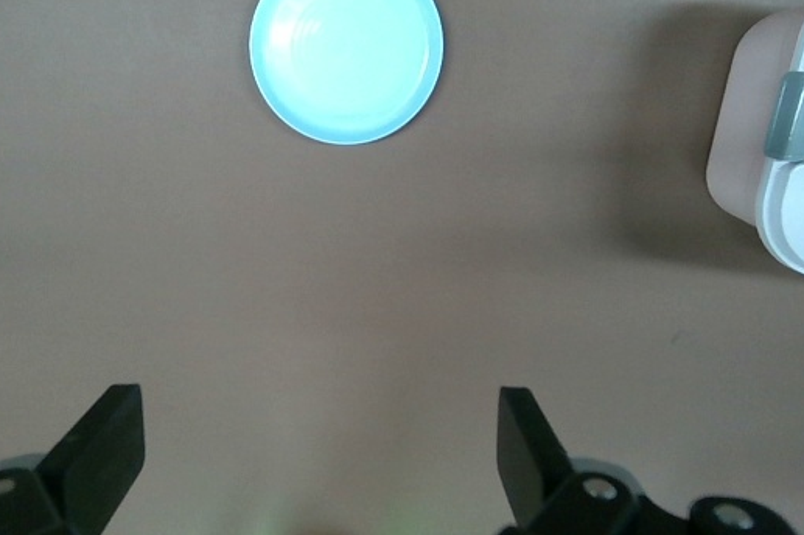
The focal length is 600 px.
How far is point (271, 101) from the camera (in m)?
0.596
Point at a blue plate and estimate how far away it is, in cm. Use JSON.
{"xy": [347, 30], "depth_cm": 58.4}
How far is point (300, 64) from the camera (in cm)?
59.2
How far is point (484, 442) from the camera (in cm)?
67.3
